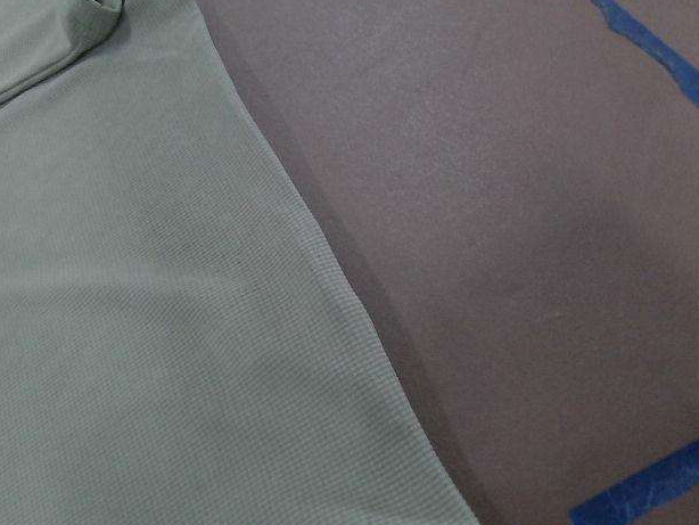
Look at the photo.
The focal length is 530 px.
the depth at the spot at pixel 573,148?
approx. 0.195 meters
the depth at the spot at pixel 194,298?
approx. 0.219 meters
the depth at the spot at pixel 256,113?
approx. 0.251 meters
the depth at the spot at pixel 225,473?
approx. 0.188 meters
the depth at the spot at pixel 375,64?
approx. 0.239 meters
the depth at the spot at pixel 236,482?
approx. 0.185 meters
